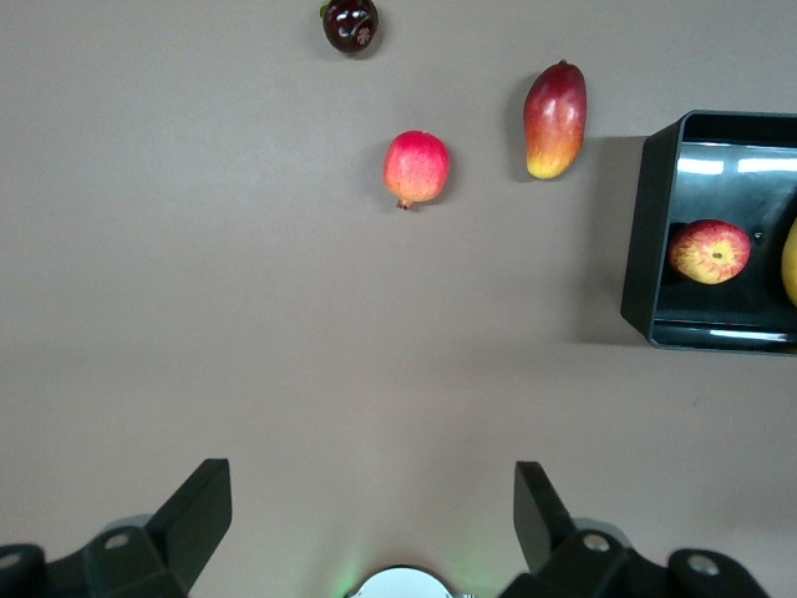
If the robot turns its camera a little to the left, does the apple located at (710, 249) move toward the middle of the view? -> No
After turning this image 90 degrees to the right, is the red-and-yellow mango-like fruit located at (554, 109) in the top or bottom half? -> Bottom
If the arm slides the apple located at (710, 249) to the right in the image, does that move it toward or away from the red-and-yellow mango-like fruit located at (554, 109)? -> Away from
